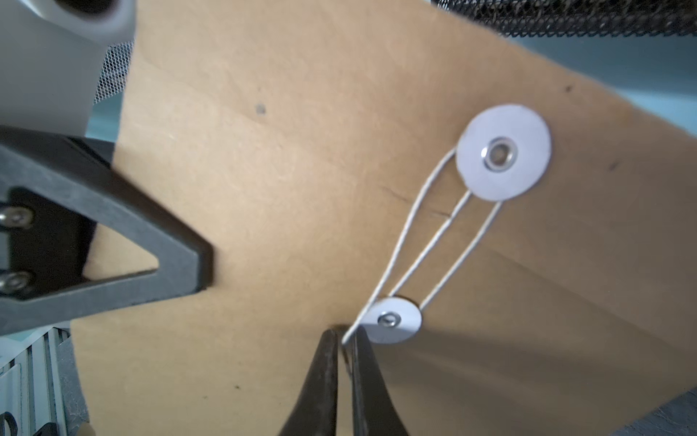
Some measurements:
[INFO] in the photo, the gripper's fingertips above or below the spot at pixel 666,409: above
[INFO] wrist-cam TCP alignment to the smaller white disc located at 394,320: 1.8 centimetres right / 1.7 centimetres up
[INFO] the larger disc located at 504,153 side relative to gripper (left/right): right
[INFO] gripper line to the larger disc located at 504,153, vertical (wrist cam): 7.2 centimetres up
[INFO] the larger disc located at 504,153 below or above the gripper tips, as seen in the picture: above
